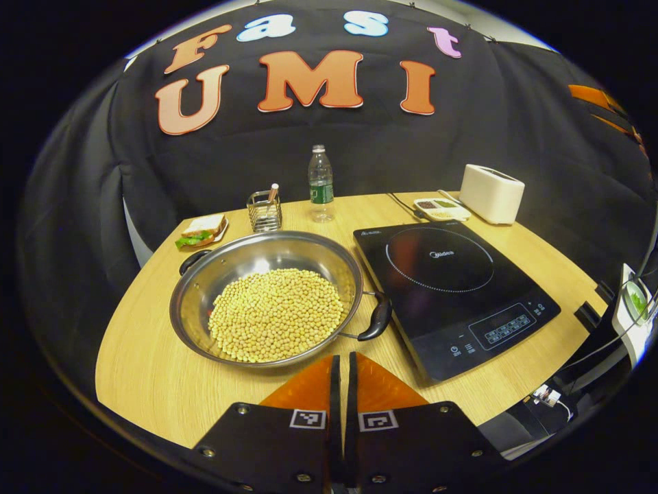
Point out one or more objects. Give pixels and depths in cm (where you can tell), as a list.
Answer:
- wooden table (144, 370)
- clear water bottle (320, 182)
- induction cooktop (452, 292): 27.6 cm
- wire utensil holder (264, 210)
- pot (266, 296): 35.1 cm
- white toaster (491, 193): 48.7 cm

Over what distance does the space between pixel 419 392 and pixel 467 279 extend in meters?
0.206

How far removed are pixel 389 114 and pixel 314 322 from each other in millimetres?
788

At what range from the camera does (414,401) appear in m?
0.075

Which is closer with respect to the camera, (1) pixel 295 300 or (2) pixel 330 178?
(1) pixel 295 300

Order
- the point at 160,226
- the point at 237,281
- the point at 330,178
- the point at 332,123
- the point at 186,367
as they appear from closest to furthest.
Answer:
the point at 186,367
the point at 237,281
the point at 330,178
the point at 332,123
the point at 160,226

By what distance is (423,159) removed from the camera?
0.757 m

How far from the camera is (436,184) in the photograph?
832 mm

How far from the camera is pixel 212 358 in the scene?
0.573 ft

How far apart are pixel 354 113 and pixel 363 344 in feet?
2.546

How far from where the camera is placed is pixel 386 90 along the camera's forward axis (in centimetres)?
56.9

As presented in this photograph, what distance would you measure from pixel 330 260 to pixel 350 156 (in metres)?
0.557

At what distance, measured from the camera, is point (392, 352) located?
251 millimetres

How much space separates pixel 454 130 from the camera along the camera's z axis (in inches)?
26.07

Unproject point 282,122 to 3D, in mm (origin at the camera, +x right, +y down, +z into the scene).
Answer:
(-172, -495, 643)

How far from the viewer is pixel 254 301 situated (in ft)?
1.134

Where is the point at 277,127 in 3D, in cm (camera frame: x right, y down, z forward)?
(-18.9, -47.6, 65.4)

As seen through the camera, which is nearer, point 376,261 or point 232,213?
point 376,261
